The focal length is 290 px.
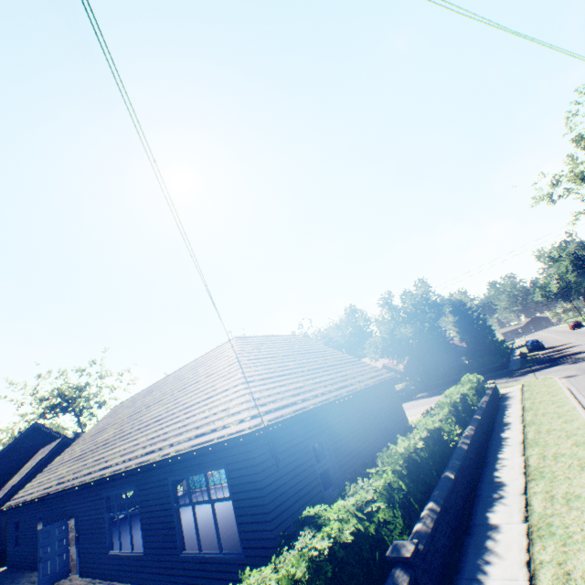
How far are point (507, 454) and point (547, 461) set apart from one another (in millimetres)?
1498

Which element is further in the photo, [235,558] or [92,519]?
[92,519]

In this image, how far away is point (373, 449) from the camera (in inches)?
435

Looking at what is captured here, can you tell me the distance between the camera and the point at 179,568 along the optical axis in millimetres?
8406

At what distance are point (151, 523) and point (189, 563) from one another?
7.12ft

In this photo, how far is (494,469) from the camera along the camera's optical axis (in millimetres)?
8945

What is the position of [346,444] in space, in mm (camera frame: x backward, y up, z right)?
(-9977, -5191, 1855)

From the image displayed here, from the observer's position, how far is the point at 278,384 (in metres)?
10.3

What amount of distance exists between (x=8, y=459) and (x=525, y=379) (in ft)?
170

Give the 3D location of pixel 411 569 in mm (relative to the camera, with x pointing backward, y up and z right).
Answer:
(-4719, -4461, 1924)

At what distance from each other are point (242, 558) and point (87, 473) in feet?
33.7

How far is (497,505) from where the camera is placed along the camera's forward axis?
698 centimetres

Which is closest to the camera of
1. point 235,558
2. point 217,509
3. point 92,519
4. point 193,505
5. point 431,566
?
point 431,566

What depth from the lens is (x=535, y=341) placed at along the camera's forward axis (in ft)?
140

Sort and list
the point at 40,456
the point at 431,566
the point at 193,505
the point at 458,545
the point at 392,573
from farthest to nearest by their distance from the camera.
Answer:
1. the point at 40,456
2. the point at 193,505
3. the point at 458,545
4. the point at 431,566
5. the point at 392,573

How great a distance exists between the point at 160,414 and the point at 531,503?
12.9 metres

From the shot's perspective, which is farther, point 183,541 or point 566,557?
point 183,541

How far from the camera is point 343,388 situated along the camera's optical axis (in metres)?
11.4

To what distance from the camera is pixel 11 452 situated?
108 feet

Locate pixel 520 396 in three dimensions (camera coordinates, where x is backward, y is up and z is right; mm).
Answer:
(-17391, -6168, 13559)

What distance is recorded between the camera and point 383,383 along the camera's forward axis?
13.3 meters

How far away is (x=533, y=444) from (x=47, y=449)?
3924 cm

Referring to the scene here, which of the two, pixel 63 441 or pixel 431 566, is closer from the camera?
pixel 431 566
